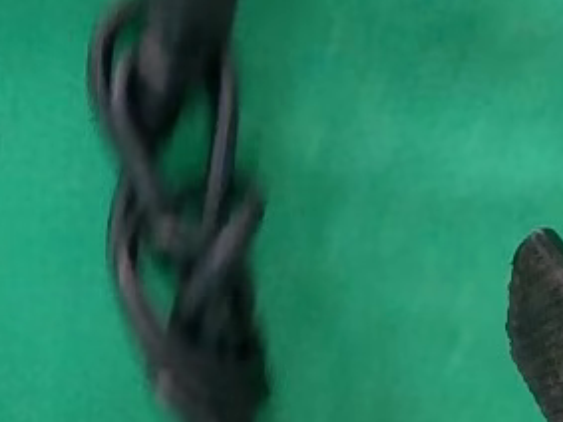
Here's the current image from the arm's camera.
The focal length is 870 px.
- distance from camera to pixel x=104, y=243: 24.0 centimeters.
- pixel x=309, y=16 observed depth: 23.1 centimeters.
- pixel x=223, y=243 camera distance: 21.6 centimeters.
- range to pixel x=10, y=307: 24.3 centimeters.
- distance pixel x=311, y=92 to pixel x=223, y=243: 4.9 centimeters.
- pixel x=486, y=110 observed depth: 23.7 centimeters.
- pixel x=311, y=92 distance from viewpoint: 23.4 centimeters.
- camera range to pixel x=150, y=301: 22.3 centimeters.
